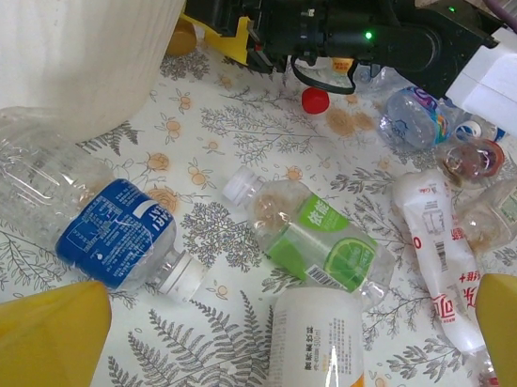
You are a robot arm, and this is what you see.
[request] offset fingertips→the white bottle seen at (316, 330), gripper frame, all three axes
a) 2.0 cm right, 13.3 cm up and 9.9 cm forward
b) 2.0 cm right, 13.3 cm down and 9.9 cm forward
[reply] b
